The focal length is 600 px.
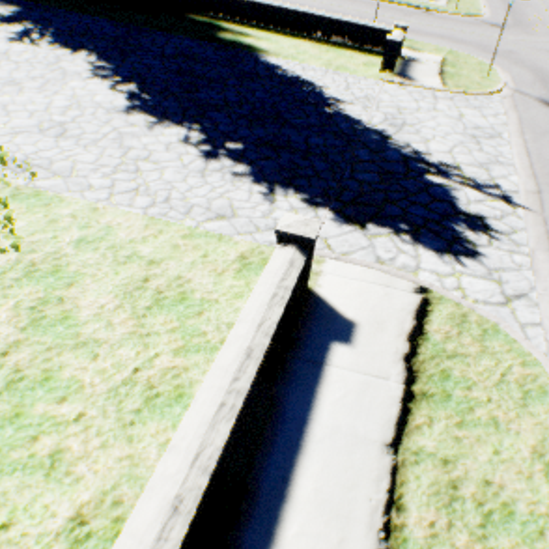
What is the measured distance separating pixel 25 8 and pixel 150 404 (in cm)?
1552

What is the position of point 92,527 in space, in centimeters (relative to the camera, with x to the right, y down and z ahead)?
(-131, 184, 447)

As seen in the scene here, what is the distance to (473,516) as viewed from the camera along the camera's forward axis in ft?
15.6

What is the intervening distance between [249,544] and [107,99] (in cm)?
982

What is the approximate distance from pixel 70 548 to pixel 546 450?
13.6 ft

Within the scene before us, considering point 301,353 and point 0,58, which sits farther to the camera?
point 0,58

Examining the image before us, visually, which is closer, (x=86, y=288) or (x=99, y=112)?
(x=86, y=288)

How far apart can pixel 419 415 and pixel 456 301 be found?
2198 millimetres

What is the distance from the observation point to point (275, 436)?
5.25 m

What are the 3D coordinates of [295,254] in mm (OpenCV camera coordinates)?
(246, -213, 6422)

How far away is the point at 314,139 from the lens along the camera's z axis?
11.8m

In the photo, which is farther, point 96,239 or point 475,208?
point 475,208

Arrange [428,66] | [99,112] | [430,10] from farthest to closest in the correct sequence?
1. [430,10]
2. [428,66]
3. [99,112]

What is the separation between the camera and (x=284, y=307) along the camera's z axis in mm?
5708

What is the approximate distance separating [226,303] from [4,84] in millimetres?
7842

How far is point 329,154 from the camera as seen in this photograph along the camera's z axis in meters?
11.2

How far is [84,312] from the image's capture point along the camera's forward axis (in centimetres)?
650

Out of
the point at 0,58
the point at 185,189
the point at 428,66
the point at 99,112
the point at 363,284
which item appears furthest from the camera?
the point at 428,66

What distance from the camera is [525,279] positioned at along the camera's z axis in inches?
323

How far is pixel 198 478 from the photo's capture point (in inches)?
156

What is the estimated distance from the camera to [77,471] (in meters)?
4.86

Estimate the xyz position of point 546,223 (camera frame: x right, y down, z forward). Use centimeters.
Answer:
(465, -88, 988)

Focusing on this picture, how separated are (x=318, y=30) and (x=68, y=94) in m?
10.1
